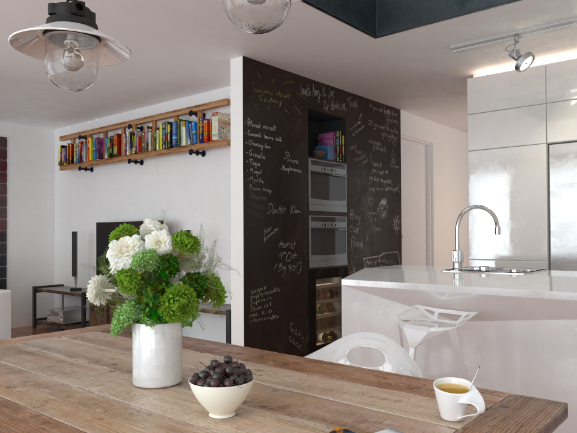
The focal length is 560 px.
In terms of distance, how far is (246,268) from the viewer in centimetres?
428

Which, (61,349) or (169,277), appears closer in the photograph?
(169,277)

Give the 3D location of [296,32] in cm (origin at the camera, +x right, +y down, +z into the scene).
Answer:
(5, -125, 382)

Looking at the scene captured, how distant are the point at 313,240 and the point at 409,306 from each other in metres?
2.01

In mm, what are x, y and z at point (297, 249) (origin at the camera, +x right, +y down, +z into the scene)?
(75, 279, 4753)

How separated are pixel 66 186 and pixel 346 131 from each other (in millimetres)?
3808

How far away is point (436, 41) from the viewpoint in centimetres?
399

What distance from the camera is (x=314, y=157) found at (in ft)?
16.3

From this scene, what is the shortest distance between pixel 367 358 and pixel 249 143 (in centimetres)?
199

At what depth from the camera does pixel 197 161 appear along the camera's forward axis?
546 cm

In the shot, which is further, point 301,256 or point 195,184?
point 195,184

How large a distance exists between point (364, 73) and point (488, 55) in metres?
1.02

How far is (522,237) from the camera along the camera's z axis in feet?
14.4

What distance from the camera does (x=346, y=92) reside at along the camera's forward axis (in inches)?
212

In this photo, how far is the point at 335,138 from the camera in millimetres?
5274

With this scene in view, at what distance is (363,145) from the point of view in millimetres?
5588

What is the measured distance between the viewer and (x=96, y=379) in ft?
5.07

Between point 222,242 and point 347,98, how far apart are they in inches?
72.3

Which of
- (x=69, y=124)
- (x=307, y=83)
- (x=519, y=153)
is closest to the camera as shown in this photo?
(x=519, y=153)

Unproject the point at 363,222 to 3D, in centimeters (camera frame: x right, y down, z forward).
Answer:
(75, 6, 555)

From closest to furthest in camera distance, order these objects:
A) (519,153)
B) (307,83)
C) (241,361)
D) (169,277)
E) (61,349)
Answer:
(169,277) < (241,361) < (61,349) < (519,153) < (307,83)

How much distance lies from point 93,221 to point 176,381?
5596 mm

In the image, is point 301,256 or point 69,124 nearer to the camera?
point 301,256
